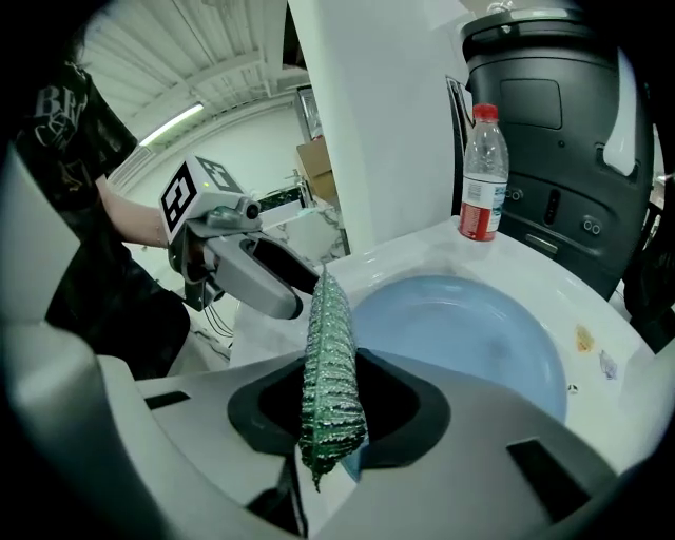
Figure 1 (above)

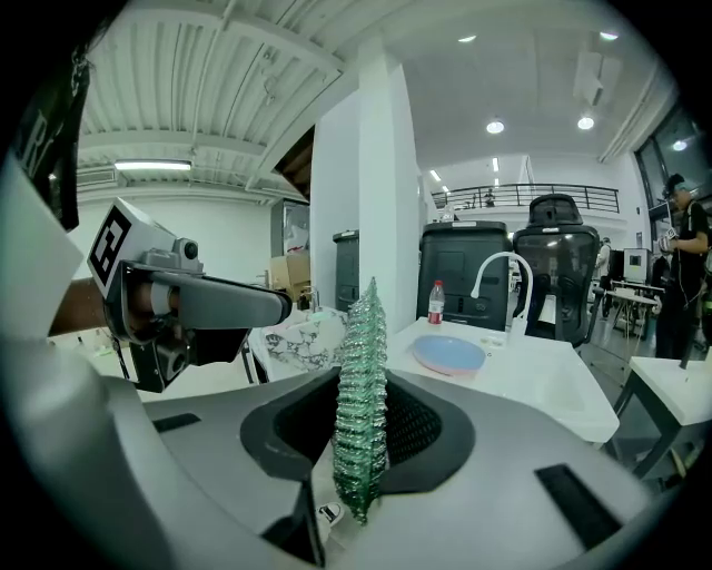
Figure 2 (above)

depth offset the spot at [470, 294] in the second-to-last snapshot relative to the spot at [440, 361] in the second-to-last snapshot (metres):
0.032
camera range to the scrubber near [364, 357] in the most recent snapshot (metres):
0.072
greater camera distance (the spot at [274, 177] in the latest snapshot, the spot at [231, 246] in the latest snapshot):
spot at [231, 246] in the latest snapshot
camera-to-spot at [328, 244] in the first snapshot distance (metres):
0.639
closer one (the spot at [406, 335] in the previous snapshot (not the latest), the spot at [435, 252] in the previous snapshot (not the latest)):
spot at [406, 335] in the previous snapshot (not the latest)
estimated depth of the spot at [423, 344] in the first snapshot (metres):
0.163
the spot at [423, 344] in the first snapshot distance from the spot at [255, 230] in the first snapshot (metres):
0.242
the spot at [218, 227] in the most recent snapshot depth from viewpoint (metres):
2.787
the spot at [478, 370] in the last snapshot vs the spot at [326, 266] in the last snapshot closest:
spot at [478, 370] in the last snapshot
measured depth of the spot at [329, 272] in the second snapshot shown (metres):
1.575
